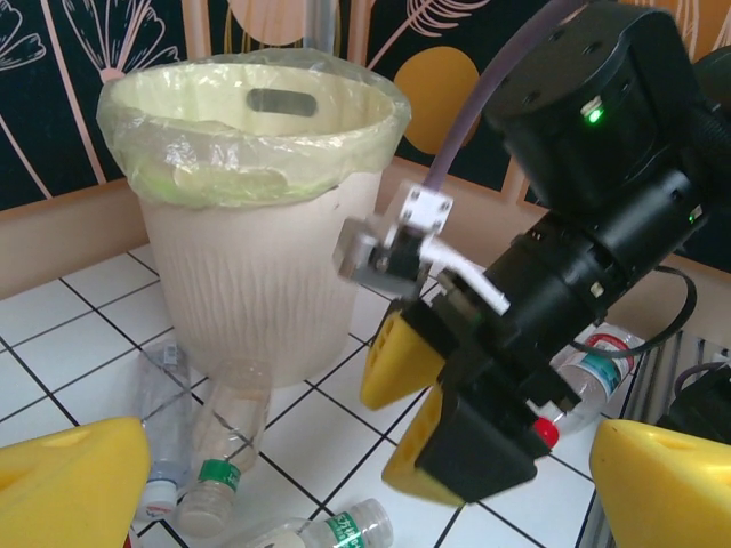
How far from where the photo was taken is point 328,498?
1.371 ft

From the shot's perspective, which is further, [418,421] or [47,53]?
[47,53]

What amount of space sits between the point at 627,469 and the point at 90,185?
0.72 metres

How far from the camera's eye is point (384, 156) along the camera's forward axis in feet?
1.36

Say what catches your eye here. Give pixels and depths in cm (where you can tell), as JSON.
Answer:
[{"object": "green-capped bottle", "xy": [223, 454]}, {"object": "bin", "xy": [229, 274], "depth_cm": 40.7}]

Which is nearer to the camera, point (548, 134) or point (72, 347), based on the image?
point (548, 134)

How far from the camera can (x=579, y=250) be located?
211 millimetres

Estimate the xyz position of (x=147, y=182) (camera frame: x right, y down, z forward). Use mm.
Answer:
(-165, -72, 344)

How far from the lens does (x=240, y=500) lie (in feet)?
1.34

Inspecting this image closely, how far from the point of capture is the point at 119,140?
0.32 m

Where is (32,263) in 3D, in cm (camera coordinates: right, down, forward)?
(-45.1, -1.8, 61.0)

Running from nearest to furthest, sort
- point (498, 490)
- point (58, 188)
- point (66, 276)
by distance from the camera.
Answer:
point (498, 490) < point (58, 188) < point (66, 276)

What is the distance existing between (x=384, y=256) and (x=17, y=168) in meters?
0.57

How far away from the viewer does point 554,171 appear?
19.0cm

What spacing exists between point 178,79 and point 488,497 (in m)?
0.50

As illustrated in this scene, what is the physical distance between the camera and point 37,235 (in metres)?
0.60

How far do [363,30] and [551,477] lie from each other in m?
0.76

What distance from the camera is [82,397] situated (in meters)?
0.48
